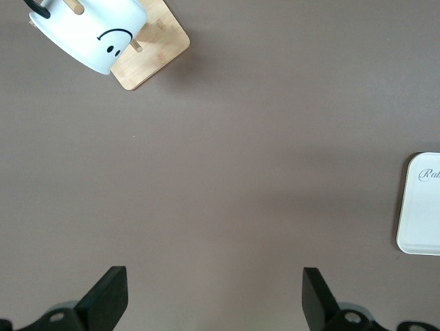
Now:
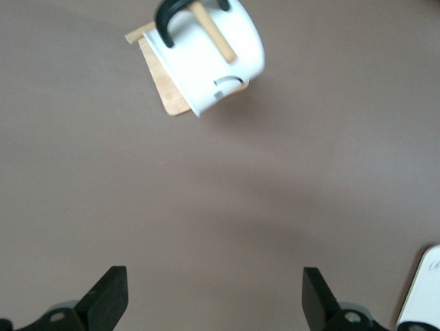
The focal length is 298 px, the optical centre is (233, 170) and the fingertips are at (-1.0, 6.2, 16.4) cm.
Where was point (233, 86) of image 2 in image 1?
[123, 39]
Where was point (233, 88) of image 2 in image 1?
[124, 41]
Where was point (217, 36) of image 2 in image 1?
out of view
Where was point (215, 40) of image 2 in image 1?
out of view
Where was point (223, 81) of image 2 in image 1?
[105, 35]
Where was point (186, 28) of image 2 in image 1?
out of view
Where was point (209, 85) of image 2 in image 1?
[94, 43]
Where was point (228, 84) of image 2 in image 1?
[115, 37]
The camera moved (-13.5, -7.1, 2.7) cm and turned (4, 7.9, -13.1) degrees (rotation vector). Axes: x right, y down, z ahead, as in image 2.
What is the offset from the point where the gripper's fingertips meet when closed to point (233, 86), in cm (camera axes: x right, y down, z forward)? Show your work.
In image 1: (123, 39)
Lens distortion: small
With the camera's turn undone = (123, 39) rotated by (-4, -7.9, 13.1) degrees = (110, 30)
Shift in x = 110 − 233 = -123 px
Pixels from centre = 110 − 233 = -123 px
Depth = (focal length × move right − pixels from centre × move ahead) ÷ shift = (298 × (-13.5) − (-123) × 2.7) ÷ (-123) = (-4023 − (-332.1)) ÷ (-123) = -3690.9 ÷ (-123) = 30.0 cm
Right of the camera = (x − centre x) × depth ÷ focal length = (233 − 233) × 30.0 ÷ 298 = 0.0 cm
Down from the camera = (y − centre y) × depth ÷ focal length = (86 − 170) × 30.0 ÷ 298 = -8.5 cm
Offset = (right, down, depth) − fingertips = (0.0, -8.5, 30.0) − (-1.0, 6.2, 16.4) = (1.0, -14.7, 13.6) cm
Between the fingers? no
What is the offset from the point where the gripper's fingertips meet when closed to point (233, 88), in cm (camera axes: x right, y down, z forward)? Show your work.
In image 1: (124, 41)
Lens distortion: small
With the camera's turn undone = (124, 41) rotated by (-4, -7.9, 13.1) degrees = (111, 32)
Shift in x = 111 − 233 = -122 px
Pixels from centre = 111 − 233 = -122 px
Depth = (focal length × move right − pixels from centre × move ahead) ÷ shift = (298 × (-13.5) − (-122) × 2.7) ÷ (-122) = (-4023 − (-329.4)) ÷ (-122) = -3693.6 ÷ (-122) = 30.3 cm
Right of the camera = (x − centre x) × depth ÷ focal length = (233 − 233) × 30.3 ÷ 298 = 0.0 cm
Down from the camera = (y − centre y) × depth ÷ focal length = (88 − 170) × 30.3 ÷ 298 = -8.3 cm
Offset = (right, down, depth) − fingertips = (0.0, -8.3, 30.3) − (-1.0, 6.2, 16.4) = (1.0, -14.5, 13.9) cm
Between the fingers? no
